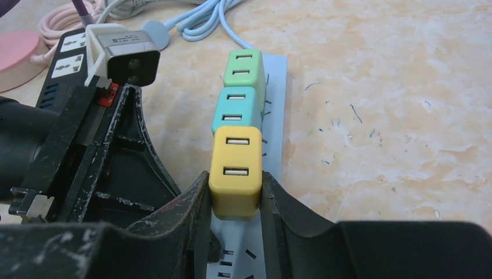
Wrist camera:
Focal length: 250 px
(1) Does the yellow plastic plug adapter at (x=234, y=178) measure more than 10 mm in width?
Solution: Yes
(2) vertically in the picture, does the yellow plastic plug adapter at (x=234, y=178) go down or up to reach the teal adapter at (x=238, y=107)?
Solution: up
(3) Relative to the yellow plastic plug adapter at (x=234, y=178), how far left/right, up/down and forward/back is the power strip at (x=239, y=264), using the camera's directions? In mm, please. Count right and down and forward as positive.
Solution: [+2, +56, +29]
